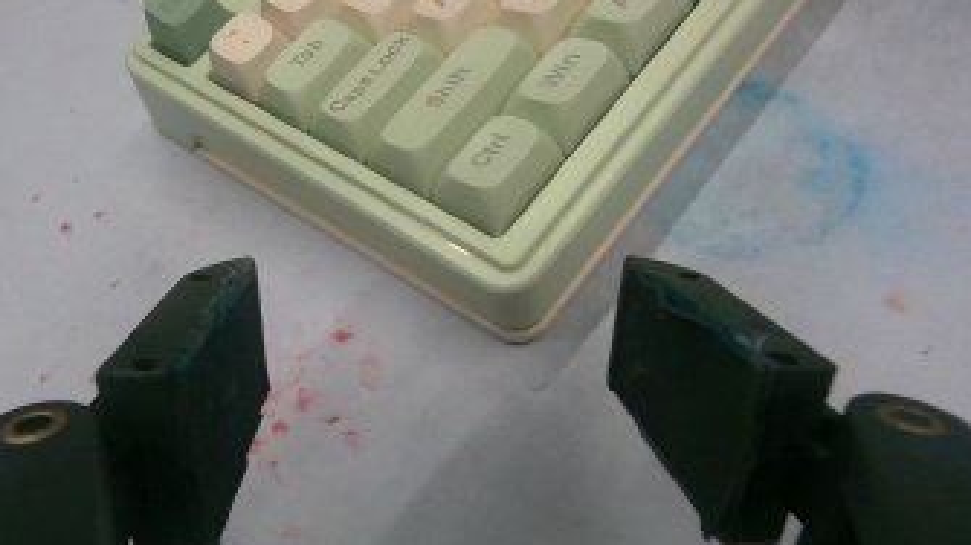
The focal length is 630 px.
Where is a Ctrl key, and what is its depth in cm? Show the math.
Position in the image: (511, 157)
Edges: (462, 217), (535, 126)
Apparent size = √((535 − 462)² + (217 − 126)²) = 117 px
True size ≈ 2.2 cm
Distance from the camera = focal length × true size ÷ apparent size = 630 × 2.2 ÷ 117 = 11.8 cm
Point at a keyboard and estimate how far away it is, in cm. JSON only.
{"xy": [468, 129], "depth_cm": 13.1}
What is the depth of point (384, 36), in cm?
15.1
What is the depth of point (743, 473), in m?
0.076
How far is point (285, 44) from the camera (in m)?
0.155
